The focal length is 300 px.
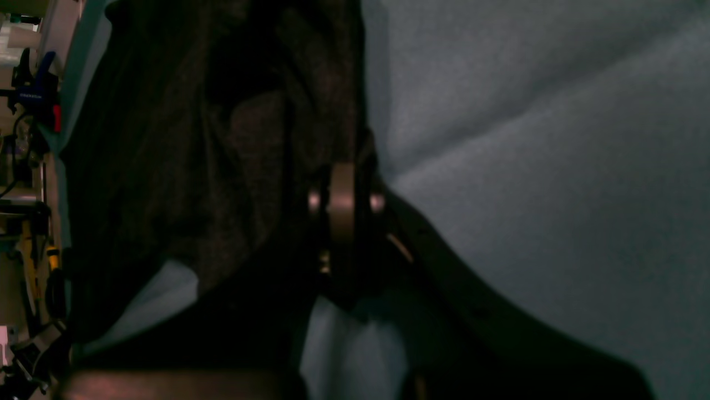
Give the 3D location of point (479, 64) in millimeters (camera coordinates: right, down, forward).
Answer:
(39, -43, 96)

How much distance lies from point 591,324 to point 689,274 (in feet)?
0.080

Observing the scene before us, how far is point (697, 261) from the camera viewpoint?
0.225 feet

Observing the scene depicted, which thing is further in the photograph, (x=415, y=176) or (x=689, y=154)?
(x=415, y=176)

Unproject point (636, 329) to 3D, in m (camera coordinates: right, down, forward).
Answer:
(0.071, 0.032, 0.075)

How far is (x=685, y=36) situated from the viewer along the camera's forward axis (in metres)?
0.068

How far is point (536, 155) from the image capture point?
0.288 feet

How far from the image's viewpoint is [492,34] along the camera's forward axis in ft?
0.307

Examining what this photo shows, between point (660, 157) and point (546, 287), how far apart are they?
4.2 centimetres

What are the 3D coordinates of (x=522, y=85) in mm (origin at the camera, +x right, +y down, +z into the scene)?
(49, -34, 89)

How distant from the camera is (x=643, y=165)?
7.3 centimetres

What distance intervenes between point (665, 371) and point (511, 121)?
2.89 inches

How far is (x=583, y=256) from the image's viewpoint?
82 mm

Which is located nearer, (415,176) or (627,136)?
(627,136)

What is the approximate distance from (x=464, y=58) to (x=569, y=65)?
0.030m

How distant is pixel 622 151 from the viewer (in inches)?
2.97

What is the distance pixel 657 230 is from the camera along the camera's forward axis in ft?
0.238

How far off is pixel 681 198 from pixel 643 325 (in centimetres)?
3.2

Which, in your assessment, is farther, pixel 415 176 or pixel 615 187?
pixel 415 176

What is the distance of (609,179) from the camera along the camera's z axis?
0.077 m

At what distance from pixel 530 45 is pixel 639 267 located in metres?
0.066
